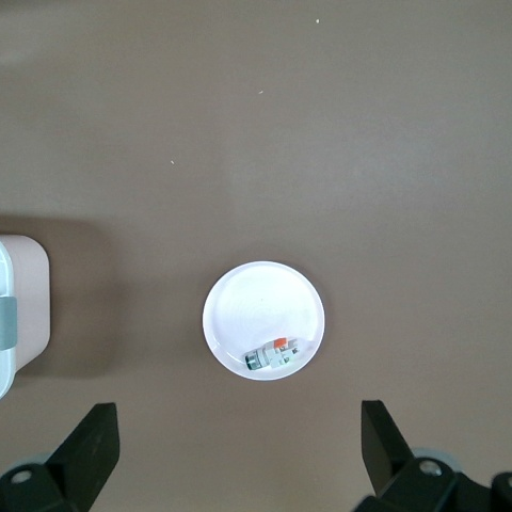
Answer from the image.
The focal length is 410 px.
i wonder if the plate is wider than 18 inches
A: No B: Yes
A: No
